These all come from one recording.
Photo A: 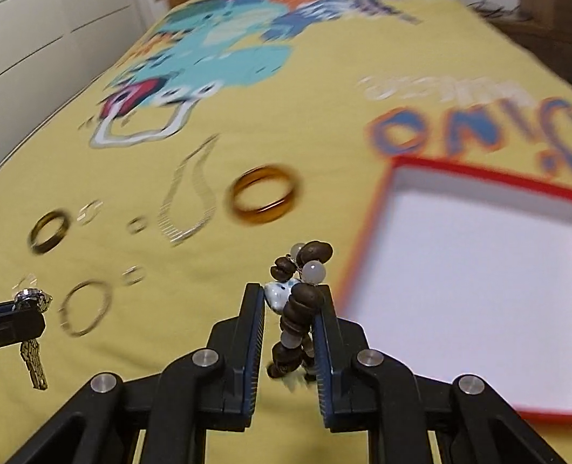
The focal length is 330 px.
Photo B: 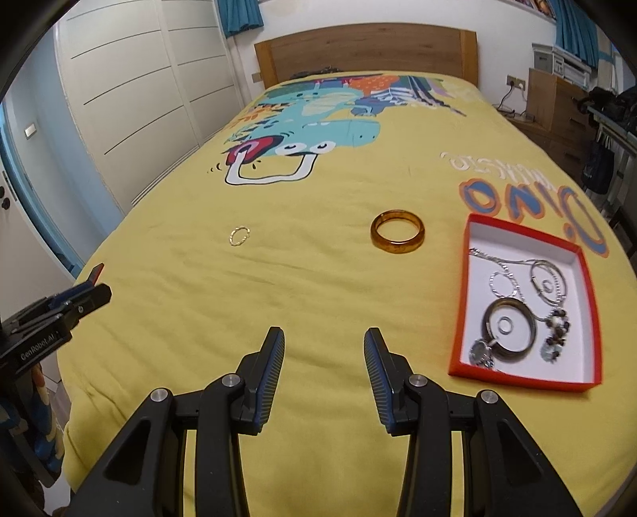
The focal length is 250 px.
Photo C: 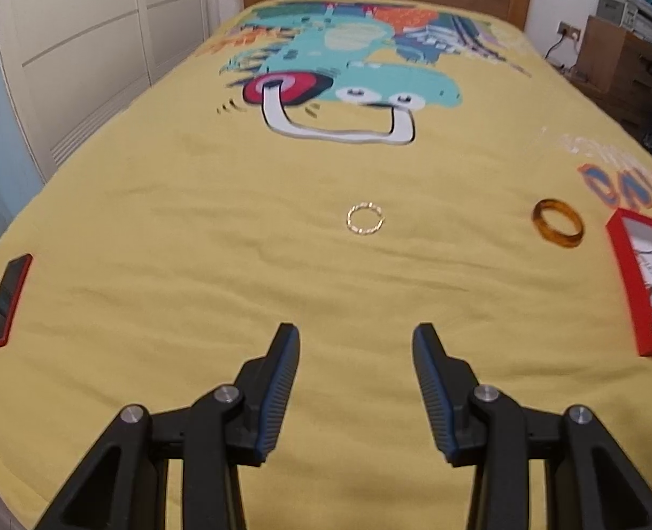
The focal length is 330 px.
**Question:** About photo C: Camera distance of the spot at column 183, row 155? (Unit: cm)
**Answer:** around 45.5 cm

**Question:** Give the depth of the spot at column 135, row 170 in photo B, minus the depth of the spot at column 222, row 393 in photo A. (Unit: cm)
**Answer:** 81.3 cm

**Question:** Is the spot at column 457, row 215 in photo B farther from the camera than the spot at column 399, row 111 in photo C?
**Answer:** no

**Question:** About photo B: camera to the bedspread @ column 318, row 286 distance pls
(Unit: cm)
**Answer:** around 29.5 cm

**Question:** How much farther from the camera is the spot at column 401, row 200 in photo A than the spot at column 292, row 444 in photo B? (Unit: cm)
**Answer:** 12.0 cm

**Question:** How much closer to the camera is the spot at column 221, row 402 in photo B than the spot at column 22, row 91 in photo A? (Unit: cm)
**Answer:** 88.9 cm

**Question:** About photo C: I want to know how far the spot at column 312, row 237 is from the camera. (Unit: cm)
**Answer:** around 33.5 cm

